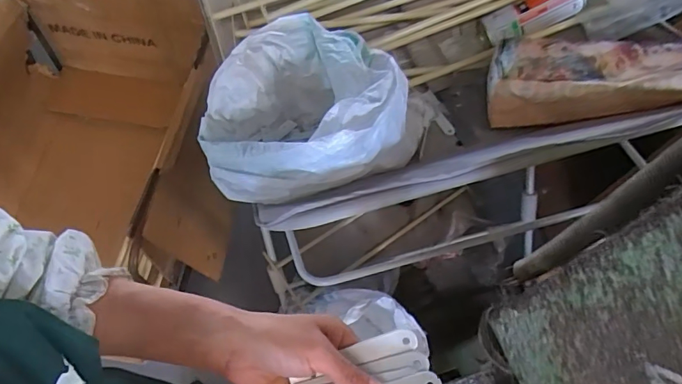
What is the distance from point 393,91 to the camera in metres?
0.59

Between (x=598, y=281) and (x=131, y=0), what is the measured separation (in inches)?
55.46

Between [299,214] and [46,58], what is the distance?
143.2 cm

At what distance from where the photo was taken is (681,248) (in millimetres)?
95

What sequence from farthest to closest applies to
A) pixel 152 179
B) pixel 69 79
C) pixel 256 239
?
pixel 69 79, pixel 256 239, pixel 152 179

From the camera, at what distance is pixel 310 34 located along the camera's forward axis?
65.7 cm

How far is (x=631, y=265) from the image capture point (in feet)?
0.35

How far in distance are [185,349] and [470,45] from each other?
0.79 meters

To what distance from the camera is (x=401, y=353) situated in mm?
344

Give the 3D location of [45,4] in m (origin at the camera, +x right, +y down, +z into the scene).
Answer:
(-0.878, -0.560, 1.277)

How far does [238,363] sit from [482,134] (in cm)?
61.0

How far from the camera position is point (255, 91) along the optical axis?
0.65 meters

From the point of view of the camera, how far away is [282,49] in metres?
0.67

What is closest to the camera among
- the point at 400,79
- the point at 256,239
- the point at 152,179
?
the point at 400,79

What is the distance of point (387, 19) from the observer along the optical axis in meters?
0.91

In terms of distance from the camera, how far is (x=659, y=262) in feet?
0.33

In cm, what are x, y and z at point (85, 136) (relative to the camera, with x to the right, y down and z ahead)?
(-86.6, -19.0, 147.0)

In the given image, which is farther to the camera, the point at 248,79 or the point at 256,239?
the point at 256,239

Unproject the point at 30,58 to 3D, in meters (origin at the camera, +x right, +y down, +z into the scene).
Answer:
(-0.997, -0.429, 1.369)

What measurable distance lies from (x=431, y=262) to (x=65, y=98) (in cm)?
130.8

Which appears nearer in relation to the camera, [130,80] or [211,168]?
[211,168]
